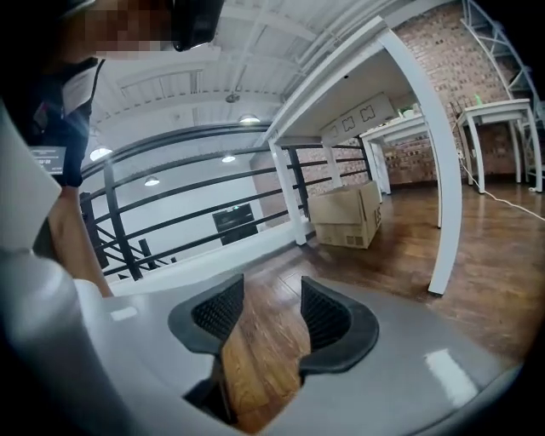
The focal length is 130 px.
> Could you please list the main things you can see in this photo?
I can see a cardboard box, white tables, a black railing, a brick wall, a wooden floor, ceiling lights, part of a person and a gripper with dark jaws.
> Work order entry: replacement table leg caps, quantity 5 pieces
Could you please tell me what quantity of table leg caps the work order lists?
The work order lists 5 pieces.
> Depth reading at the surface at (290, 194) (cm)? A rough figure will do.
77 centimetres
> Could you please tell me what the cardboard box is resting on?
The cardboard box is resting on the wooden floor.
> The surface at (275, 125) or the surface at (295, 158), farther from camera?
The surface at (295, 158)
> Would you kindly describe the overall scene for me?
This is a wide-angle view of an indoor space with a glossy brown wooden floor, a brick wall and a high white ceiling. White tables stand on the right, and a black railing runs along the left and behind them. A gripper's dark jaws are in the foreground, and part of a person is visible at the left edge.
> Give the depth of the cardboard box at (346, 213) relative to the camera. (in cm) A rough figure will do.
56 centimetres
